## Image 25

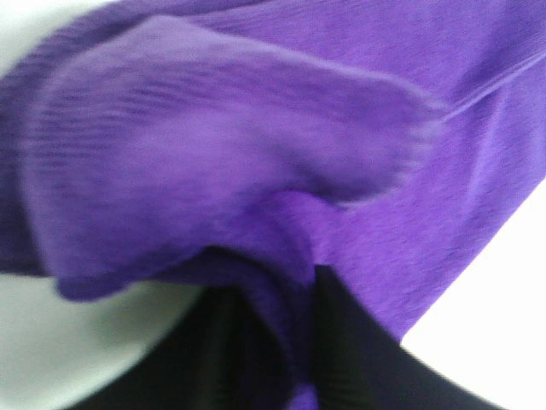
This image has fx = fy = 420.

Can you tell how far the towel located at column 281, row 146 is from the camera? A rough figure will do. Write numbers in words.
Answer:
twelve centimetres
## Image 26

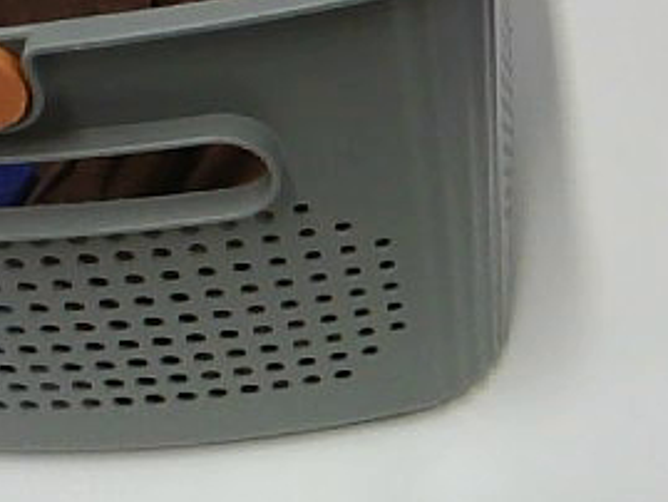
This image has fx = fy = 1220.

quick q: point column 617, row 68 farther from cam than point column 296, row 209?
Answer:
yep
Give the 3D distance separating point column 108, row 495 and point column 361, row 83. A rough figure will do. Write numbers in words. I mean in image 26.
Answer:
twenty centimetres
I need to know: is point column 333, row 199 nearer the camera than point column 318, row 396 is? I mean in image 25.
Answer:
nope
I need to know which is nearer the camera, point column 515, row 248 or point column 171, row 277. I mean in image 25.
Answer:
point column 171, row 277
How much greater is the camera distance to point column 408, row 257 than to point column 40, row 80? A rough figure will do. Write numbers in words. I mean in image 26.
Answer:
six centimetres
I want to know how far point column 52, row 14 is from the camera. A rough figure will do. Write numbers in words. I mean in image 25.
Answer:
nine centimetres
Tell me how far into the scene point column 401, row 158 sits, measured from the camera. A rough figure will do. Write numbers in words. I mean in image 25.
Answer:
sixteen centimetres
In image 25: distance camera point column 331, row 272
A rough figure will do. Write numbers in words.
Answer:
eleven centimetres
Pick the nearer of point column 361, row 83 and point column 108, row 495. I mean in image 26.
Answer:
point column 361, row 83
